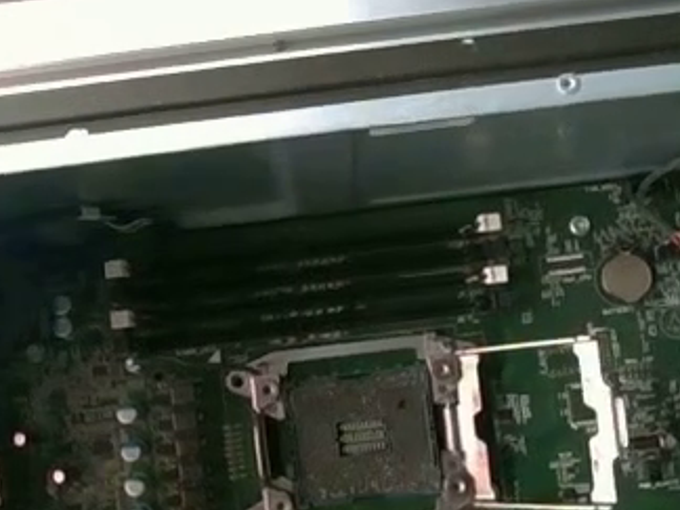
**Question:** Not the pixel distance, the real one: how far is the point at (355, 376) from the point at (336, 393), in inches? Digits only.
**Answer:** 0.4

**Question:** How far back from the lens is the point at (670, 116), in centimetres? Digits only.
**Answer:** 26.5

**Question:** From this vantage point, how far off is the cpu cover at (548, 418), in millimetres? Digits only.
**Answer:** 332

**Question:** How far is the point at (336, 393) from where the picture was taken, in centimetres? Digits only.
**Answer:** 33.2

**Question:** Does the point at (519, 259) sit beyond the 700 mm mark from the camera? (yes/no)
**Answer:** No

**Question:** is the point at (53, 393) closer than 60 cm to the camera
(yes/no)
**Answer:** Yes

